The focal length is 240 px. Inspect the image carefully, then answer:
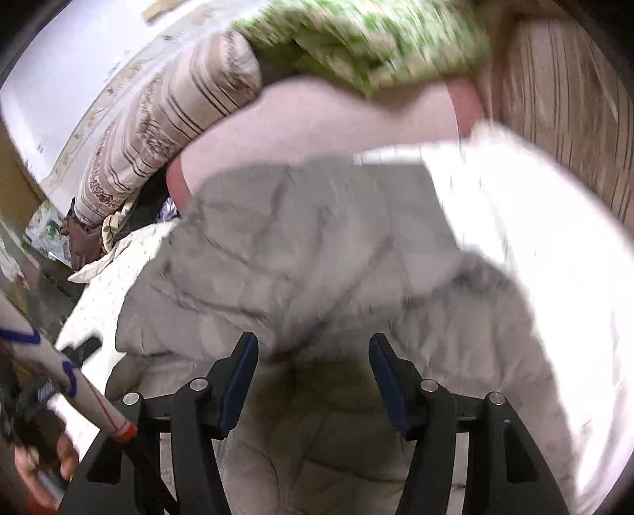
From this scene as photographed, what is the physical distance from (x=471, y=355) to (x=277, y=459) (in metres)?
0.16

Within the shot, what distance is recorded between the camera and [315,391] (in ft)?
0.55

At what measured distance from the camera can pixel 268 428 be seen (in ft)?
0.51

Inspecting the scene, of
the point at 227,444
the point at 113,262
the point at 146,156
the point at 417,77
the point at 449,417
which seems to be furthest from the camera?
the point at 113,262

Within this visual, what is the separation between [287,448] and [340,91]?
21.83 inches

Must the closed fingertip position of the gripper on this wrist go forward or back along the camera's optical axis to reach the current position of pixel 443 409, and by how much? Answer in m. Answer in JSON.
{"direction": "back", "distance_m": 0.072}

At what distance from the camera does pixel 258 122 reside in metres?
0.44

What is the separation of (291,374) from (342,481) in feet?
0.31

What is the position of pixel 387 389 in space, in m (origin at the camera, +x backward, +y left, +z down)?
(-0.079, -0.027, 0.042)

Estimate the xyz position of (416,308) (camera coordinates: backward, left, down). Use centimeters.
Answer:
(-17.8, -8.1, 2.7)

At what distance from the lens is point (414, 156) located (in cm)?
37.9

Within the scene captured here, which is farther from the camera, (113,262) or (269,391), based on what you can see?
(113,262)

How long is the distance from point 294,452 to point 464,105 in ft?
2.07

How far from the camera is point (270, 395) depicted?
0.577 ft

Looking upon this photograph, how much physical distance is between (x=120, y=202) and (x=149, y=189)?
114 mm

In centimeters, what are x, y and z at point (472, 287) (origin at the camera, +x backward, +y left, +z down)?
(-16.9, -13.0, 1.1)

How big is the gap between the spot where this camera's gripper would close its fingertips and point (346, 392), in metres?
0.06

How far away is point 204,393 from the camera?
6.5 cm

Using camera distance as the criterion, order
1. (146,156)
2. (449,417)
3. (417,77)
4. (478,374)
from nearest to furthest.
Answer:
(449,417), (478,374), (417,77), (146,156)

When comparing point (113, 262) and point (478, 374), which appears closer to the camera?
point (478, 374)

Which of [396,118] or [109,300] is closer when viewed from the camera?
[396,118]

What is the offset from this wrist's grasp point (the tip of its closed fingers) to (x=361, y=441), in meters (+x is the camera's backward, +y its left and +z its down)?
(-0.002, -0.031, 0.074)

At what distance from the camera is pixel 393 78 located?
311 mm

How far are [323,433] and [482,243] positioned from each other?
245 mm

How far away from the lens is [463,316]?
15.7cm

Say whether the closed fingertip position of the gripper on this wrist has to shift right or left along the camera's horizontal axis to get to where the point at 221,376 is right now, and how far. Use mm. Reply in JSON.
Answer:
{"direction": "left", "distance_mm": 34}

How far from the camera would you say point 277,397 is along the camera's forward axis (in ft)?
0.57
